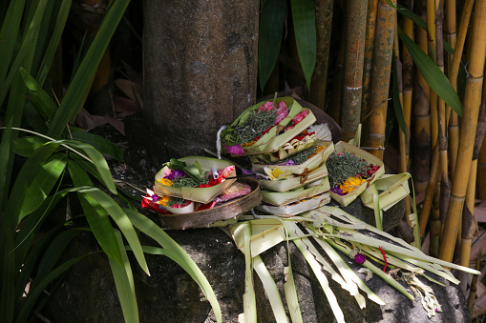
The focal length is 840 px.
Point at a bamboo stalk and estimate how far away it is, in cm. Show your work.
Pixel: (430, 191)
Edge pixels: (421, 235), (437, 145)
Size in pixels = sqrt((437 - 421)**2 + (235 - 145)**2) = 91 px
True size ~ 18.7 cm
Distance from the camera = focal length * true size / size in pixels = 840 * 18.7 / 91 = 172.6 cm
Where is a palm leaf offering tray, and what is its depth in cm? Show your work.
Pixel: (265, 127)
Edge pixels: (221, 145), (309, 110)
Size in pixels = sqrt((309 - 221)**2 + (145 - 110)**2) = 95 px
True size ~ 15.2 cm
Distance from the camera = focal length * true size / size in pixels = 840 * 15.2 / 95 = 134.4 cm
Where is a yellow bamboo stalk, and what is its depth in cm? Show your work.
Pixel: (421, 118)
Edge pixels: (419, 2), (421, 191)
Size in pixels = sqrt((421 - 419)**2 + (191 - 2)**2) = 189 px
True size ~ 39.4 cm
Distance from the camera = focal length * true size / size in pixels = 840 * 39.4 / 189 = 175.1 cm
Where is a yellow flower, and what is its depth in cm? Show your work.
Pixel: (277, 173)
Edge pixels: (264, 170), (292, 176)
Size in pixels = sqrt((292 - 264)**2 + (176 - 170)**2) = 29 px
True size ~ 4.7 cm
Distance from the camera = focal length * true size / size in pixels = 840 * 4.7 / 29 = 136.1 cm
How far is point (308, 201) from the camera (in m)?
1.352
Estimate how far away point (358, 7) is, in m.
1.427
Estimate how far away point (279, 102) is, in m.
1.395
